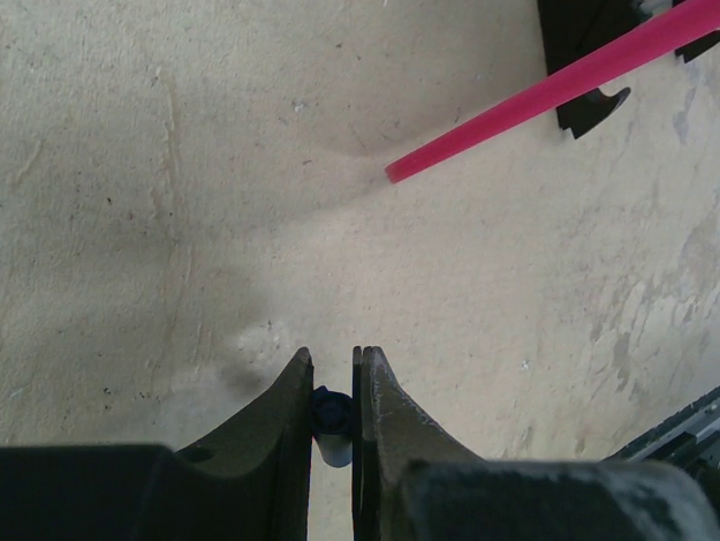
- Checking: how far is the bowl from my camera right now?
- Not in view
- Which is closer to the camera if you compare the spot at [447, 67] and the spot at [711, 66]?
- The spot at [447, 67]
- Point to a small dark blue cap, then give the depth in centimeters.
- [334, 412], 12 cm
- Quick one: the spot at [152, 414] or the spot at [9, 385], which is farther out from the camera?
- The spot at [152, 414]
